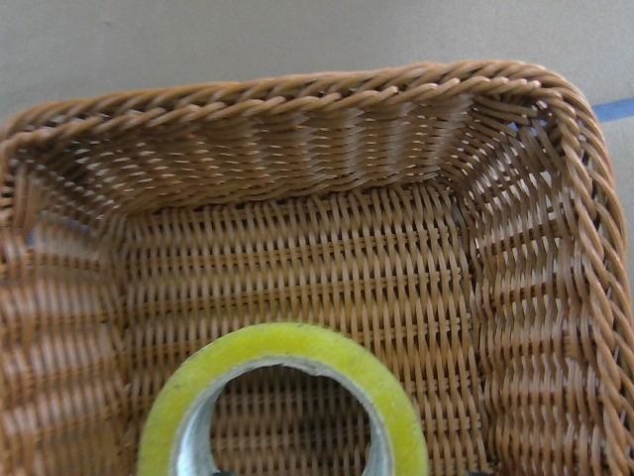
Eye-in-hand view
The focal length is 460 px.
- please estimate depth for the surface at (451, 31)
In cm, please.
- Approximately 25.3 centimetres.
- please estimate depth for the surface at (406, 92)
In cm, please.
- Approximately 17.6 centimetres.
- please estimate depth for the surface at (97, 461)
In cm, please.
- Approximately 20.4 centimetres.
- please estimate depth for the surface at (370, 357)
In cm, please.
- Approximately 18.2 centimetres.
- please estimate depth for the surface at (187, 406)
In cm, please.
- Approximately 18.2 centimetres.
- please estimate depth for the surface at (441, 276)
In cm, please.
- Approximately 22.4 centimetres.
